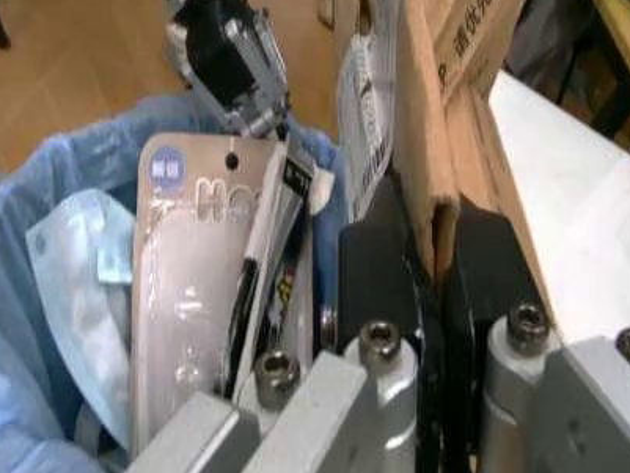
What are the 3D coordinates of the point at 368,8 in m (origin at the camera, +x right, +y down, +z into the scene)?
(0.018, -0.058, 0.171)

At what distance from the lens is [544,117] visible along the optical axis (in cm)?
76.7

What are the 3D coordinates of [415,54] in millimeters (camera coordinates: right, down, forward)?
(25, -34, 125)

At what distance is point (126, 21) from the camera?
67.66 inches

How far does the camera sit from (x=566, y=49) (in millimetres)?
2090

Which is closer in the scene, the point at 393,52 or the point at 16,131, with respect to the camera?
the point at 393,52

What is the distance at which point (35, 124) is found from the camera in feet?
4.494

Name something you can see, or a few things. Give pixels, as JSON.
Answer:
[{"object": "bin", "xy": [2, 341]}]

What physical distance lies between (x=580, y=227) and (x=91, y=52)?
4.761 feet

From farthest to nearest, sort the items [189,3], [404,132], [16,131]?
[16,131]
[189,3]
[404,132]

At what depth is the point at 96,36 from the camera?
5.320 feet

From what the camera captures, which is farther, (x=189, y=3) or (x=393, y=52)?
(x=189, y=3)

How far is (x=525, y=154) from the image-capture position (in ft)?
2.239

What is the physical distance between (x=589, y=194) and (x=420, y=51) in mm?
680

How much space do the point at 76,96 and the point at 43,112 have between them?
0.100 meters

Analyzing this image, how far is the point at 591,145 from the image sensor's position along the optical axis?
2.572 ft

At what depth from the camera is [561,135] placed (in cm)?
75.4

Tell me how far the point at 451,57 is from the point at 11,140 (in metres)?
1.416
